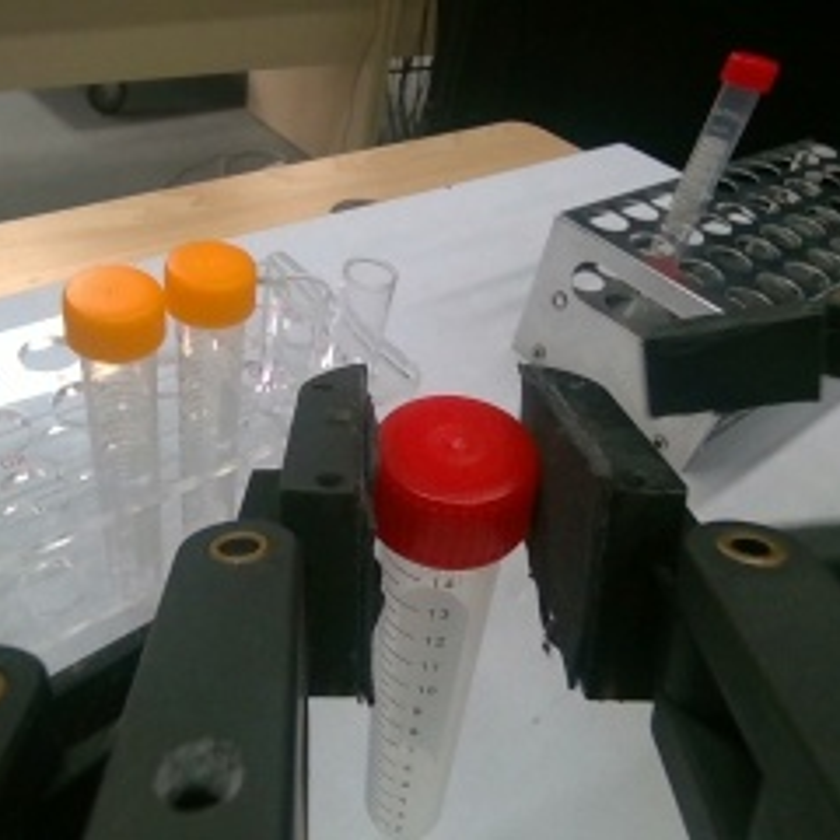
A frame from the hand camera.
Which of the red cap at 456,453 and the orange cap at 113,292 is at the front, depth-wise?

red cap

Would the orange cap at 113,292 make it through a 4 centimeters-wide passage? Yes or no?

Yes.

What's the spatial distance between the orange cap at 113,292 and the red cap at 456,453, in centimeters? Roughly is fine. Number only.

10

